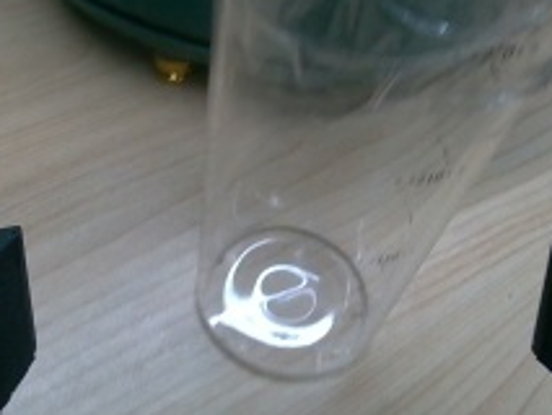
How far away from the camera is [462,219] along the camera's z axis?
21.7 cm

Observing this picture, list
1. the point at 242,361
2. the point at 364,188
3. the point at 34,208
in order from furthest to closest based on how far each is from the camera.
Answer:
the point at 364,188, the point at 34,208, the point at 242,361

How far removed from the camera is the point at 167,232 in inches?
7.58

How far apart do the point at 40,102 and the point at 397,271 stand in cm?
15.3

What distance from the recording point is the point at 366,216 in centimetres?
21.1

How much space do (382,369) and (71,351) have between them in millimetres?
94

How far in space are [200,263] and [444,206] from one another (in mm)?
96

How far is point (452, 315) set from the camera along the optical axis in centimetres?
19.0

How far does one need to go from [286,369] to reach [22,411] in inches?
2.98

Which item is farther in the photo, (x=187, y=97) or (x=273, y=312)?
(x=187, y=97)

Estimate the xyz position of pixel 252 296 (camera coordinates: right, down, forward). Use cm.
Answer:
(-0.8, 2.9, 18.1)

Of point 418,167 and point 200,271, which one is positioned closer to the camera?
point 200,271

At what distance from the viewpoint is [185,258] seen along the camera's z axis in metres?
0.187

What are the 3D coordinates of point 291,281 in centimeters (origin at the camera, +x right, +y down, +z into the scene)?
(0.5, 2.5, 18.8)

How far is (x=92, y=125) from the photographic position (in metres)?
0.218

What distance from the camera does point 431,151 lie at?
9.33 inches

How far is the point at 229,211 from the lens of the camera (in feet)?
0.662

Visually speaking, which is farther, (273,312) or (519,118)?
(519,118)

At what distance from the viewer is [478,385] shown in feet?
0.577

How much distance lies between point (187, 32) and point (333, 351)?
0.398ft

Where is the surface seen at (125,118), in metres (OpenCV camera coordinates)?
(-0.061, -0.036, 0.223)

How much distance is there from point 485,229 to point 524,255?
16 mm

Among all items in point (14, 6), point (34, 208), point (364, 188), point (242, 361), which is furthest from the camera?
point (14, 6)
